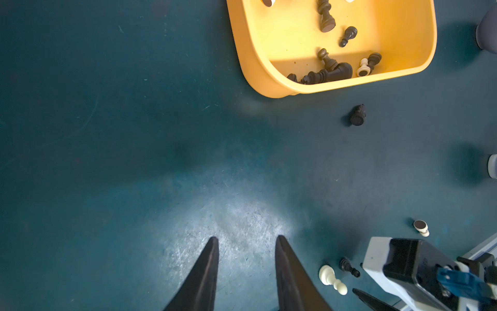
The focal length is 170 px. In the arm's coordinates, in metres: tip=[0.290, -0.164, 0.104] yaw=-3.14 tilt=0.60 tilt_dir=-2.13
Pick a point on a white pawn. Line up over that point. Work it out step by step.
White pawn: pixel (327, 272)
Where the gripper would land: (216, 206)
Gap right in the image ~ 0.141 m
Gap up in the image ~ -0.090 m
Image right, in the arm's axes = (cos(yaw), sin(yaw)) = (cos(-3.14), sin(-3.14)) = (-1.000, -0.002)
Image up, in the arm's axes = (-sin(yaw), cos(yaw)) = (0.002, -1.000)
Move = gap right * image right + gap up * image up = 0.141 * (-1.000, -0.002) + (-0.090) * (0.002, -1.000) = (-0.141, 0.090) m
New position = tip + move = (0.290, -0.164) + (-0.141, 0.090) = (0.149, -0.074) m
Length of the move = sqrt((-0.141)**2 + 0.090**2) = 0.167 m
Lined up before the move (within 0.02 m)? 0.167 >= 0.02, so no
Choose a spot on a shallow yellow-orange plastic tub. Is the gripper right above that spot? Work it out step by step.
Shallow yellow-orange plastic tub: pixel (280, 39)
Where the gripper would land: (216, 206)
Gap right in the image ~ 0.074 m
Gap up in the image ~ 0.178 m
Image right, in the arm's axes = (cos(yaw), sin(yaw)) = (cos(-3.14), sin(-3.14)) = (-1.000, -0.002)
Image up, in the arm's axes = (-sin(yaw), cos(yaw)) = (0.002, -1.000)
Move = gap right * image right + gap up * image up = 0.074 * (-1.000, -0.002) + 0.178 * (0.002, -1.000) = (-0.074, -0.178) m
New position = tip + move = (0.290, -0.164) + (-0.074, -0.178) = (0.216, -0.342) m
Length of the move = sqrt((-0.074)**2 + (-0.178)**2) = 0.193 m
Lined up (within 0.02 m)? 0.193 >= 0.02, so no
